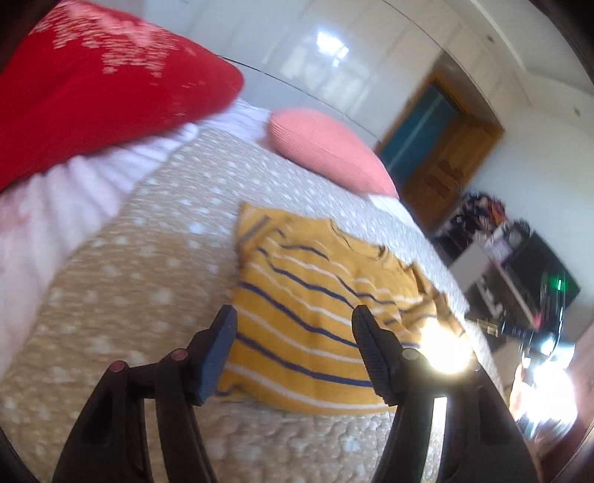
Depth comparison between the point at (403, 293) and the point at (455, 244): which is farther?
the point at (455, 244)

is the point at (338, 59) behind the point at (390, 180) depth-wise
yes

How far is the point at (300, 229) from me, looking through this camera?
32.8 cm

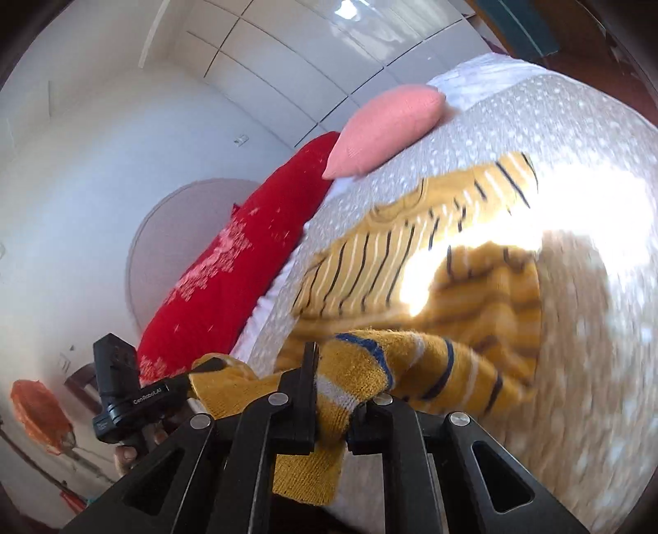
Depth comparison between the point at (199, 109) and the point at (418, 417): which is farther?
the point at (199, 109)

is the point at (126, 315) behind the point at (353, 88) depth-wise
no

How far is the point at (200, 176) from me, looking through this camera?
159.8 cm

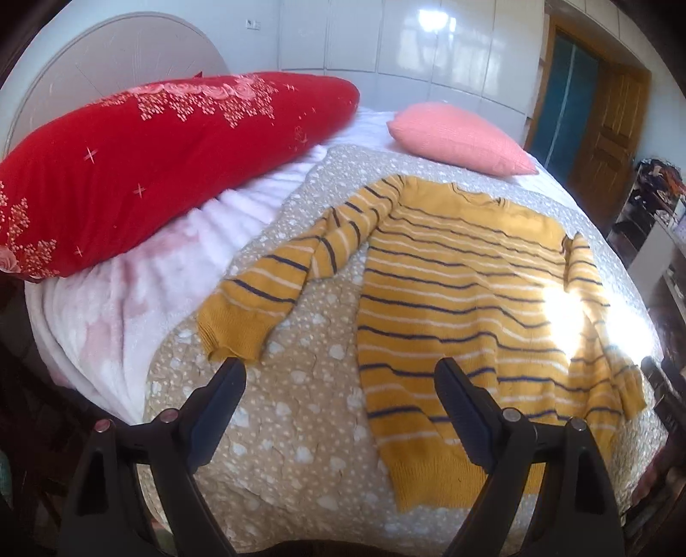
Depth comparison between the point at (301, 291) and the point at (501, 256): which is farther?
the point at (501, 256)

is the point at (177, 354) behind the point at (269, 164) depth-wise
no

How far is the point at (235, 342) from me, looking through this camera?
20.6 cm

